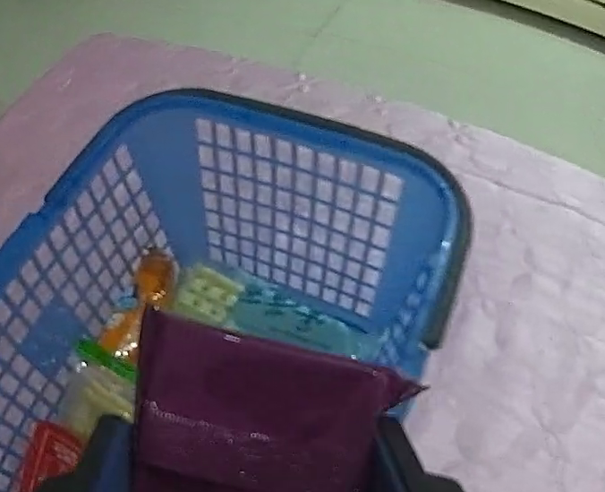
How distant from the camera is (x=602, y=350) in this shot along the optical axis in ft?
1.067

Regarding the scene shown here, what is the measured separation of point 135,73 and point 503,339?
1.304 ft

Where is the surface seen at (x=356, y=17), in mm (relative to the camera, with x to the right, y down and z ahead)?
(151, -599, 1348)

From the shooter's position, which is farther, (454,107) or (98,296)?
(454,107)

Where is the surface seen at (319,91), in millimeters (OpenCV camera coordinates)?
(16, -135, 469)

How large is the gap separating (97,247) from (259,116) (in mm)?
107

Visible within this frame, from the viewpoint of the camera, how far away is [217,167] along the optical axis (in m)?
0.294

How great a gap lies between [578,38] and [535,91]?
364 mm

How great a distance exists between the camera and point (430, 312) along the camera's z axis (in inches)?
7.76

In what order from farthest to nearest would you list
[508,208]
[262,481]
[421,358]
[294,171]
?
[508,208] > [294,171] > [421,358] > [262,481]

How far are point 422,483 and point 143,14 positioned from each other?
1.538 m

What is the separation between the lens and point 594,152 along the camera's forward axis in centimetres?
107.8

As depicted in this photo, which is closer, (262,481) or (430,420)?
(262,481)

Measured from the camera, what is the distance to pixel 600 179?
41.7cm

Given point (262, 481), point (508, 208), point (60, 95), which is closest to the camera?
point (262, 481)

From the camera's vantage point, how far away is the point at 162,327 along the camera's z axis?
0.112 meters

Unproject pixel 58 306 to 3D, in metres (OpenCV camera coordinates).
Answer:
(-0.121, 0.029, 0.251)

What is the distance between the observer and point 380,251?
11.34 inches

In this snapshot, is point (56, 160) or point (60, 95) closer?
point (56, 160)

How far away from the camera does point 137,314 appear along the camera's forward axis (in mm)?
283

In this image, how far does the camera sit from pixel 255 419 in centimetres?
10.5

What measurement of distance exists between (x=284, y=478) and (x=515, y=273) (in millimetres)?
300

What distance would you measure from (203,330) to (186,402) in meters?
0.016
